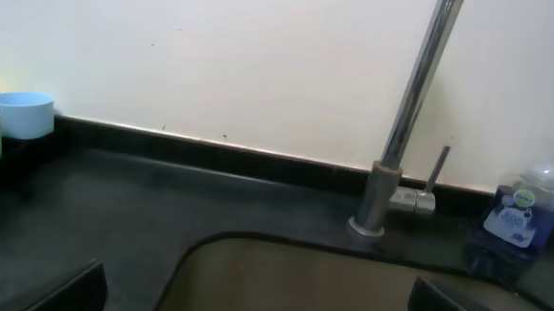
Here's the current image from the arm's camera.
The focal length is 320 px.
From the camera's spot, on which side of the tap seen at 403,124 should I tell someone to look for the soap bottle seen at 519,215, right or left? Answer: Right
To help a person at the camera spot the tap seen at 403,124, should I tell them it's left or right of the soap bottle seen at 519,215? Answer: Left
